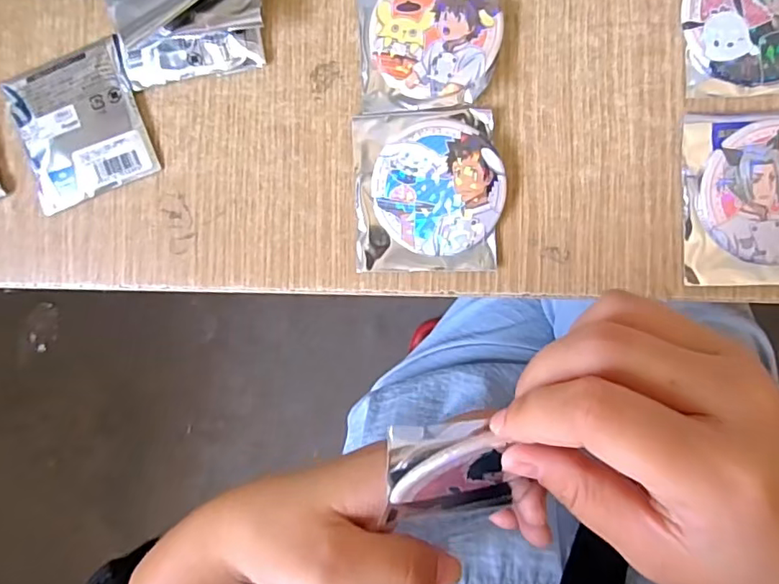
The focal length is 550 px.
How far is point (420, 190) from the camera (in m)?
0.259
